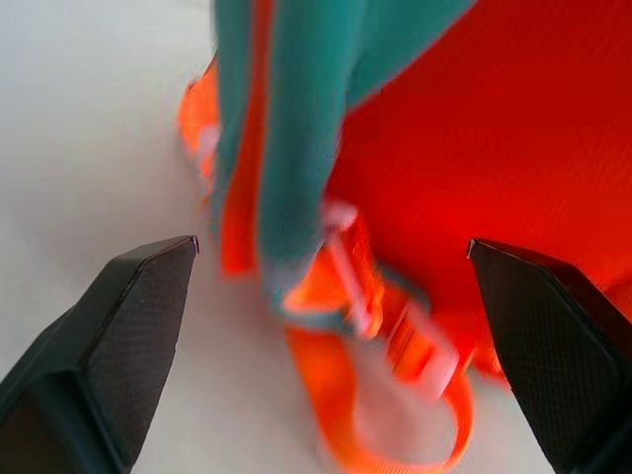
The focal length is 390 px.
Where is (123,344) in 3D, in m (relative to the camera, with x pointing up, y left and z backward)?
(-0.018, 0.031, -0.064)

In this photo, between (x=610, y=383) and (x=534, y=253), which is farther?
(x=534, y=253)

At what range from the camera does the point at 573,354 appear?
2.52 inches

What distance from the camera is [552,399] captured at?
6.9 centimetres

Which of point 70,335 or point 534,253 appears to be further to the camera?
point 534,253

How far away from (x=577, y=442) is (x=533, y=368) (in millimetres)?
13

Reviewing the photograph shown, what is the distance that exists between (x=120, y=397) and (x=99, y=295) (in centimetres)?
1.7

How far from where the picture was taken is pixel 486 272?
98 mm

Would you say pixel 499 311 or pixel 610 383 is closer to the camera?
pixel 610 383

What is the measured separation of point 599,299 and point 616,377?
0.015 metres

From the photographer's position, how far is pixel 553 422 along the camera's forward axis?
0.070m

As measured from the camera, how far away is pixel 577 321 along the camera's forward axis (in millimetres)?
64

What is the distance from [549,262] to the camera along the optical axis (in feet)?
0.256

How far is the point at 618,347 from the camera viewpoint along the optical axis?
0.192 ft

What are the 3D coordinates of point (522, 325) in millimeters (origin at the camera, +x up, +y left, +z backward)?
(-18, -43, -79)

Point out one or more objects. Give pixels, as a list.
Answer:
- straps (337, 395)

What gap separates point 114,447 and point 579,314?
7.9 cm

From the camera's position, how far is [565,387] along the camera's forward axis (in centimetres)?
6.6
